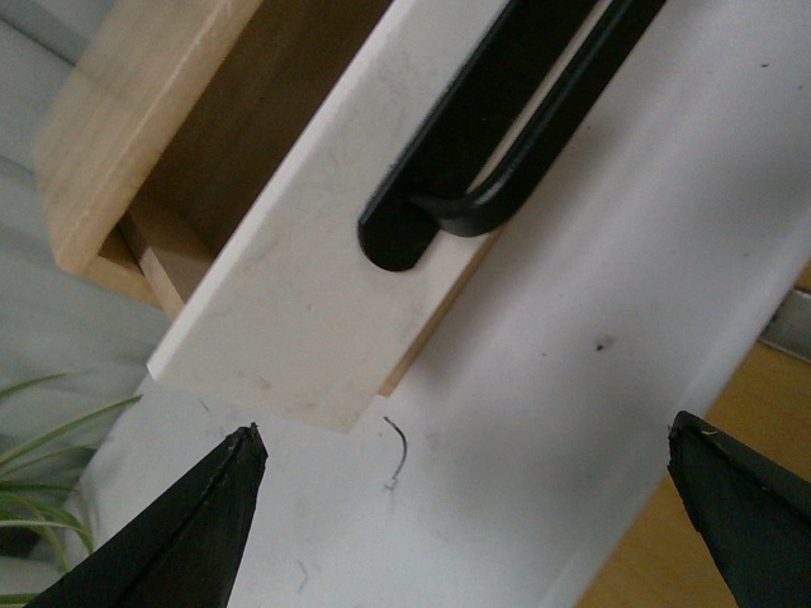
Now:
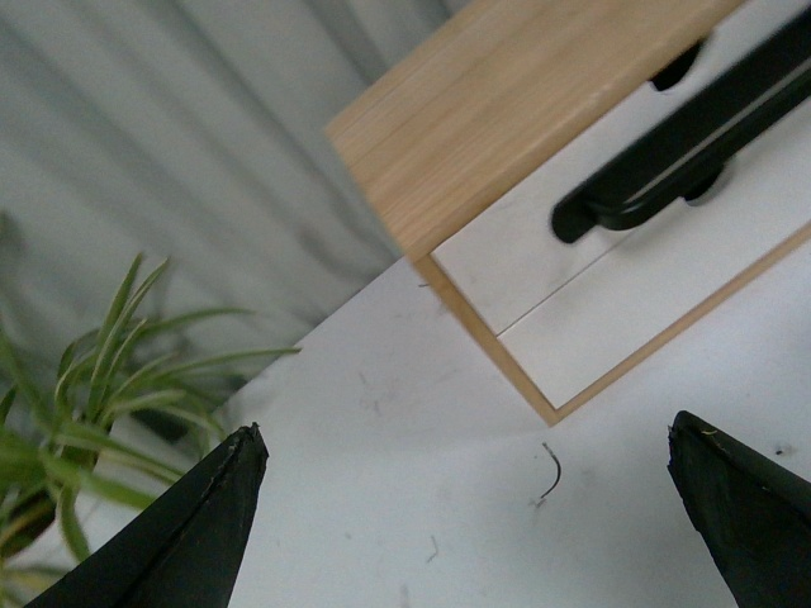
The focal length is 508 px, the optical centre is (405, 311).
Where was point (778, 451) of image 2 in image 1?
[599, 346]
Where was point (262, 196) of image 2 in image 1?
[10, 241]
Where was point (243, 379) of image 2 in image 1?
[90, 448]
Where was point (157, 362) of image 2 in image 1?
out of view
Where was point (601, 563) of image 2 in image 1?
[462, 531]
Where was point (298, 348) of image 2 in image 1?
[138, 396]
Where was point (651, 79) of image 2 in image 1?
out of view
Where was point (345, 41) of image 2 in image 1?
[27, 27]
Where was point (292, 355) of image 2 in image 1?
[133, 405]
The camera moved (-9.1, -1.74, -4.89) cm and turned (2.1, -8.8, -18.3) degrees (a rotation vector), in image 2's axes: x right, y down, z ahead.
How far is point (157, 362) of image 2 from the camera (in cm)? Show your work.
Match in image 1: out of view, so can't triangulate
Depth: about 59.4 cm
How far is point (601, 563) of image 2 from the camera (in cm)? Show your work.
Match in image 1: (462, 531)
Lens distortion: small
With the camera's turn undone = (462, 531) rotated by (-2.1, 8.8, 18.3) degrees = (465, 577)
Disparity in x = 465 - 601 = -136 px
Pixels from centre = 465 - 405 = 60 px
Depth = (focal length * move right - pixels from centre * move ahead) / disparity = (508 * (-9.1) - 60 * (-4.89)) / (-136) = (-4622.8 - (-293.4)) / (-136) = -4329.4 / (-136) = 31.8 cm
